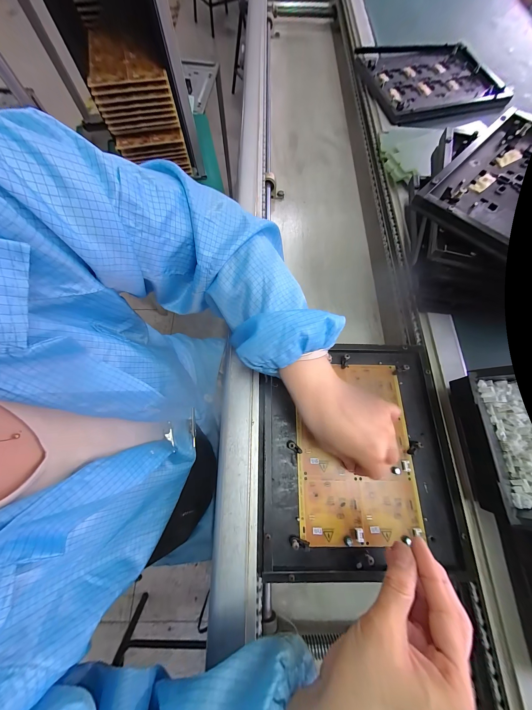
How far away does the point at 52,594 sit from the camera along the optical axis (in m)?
0.19

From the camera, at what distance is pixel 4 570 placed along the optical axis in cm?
14.5

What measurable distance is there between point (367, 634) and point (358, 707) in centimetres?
3.2

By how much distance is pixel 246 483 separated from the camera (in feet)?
0.91

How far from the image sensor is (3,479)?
0.524 feet

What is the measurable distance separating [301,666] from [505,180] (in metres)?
0.55

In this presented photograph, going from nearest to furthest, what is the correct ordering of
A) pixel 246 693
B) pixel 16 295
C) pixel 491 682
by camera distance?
pixel 16 295
pixel 246 693
pixel 491 682

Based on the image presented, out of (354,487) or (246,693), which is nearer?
(246,693)

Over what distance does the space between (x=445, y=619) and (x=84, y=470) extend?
296mm

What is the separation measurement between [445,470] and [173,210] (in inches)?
16.27

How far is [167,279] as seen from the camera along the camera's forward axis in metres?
0.25

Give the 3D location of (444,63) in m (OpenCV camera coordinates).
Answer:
(0.433, -0.708, 0.570)

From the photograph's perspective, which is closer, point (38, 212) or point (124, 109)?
point (38, 212)

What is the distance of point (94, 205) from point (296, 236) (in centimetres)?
46.4

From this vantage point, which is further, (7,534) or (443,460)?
(443,460)

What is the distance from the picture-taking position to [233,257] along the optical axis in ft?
0.78

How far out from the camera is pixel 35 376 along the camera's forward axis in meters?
0.16

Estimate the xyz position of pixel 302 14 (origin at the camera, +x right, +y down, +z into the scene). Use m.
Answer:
(0.131, -1.219, 0.840)

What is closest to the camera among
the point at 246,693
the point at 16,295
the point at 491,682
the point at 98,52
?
the point at 16,295

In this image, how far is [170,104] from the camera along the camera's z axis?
466 millimetres

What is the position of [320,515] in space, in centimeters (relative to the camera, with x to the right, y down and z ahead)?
(6.4, 18.7, 27.5)

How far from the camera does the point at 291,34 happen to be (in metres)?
0.86

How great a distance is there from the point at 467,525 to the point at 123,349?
0.42 metres
